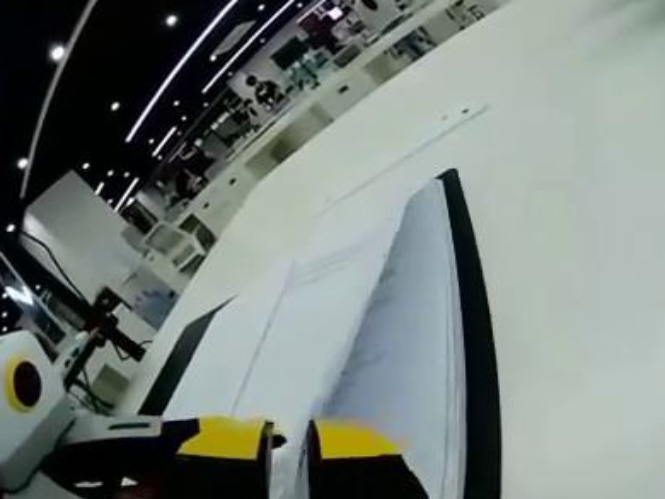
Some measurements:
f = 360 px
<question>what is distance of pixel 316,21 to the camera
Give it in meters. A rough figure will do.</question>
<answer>4.30 m</answer>
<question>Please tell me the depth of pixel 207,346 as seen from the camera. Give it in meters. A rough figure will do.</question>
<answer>0.43 m</answer>
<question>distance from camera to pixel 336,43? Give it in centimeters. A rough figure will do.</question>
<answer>392 cm</answer>
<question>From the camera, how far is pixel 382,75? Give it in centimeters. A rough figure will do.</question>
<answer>243 cm</answer>
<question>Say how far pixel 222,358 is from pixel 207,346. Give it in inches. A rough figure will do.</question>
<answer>3 in</answer>
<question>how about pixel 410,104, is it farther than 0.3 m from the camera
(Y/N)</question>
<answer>Y</answer>
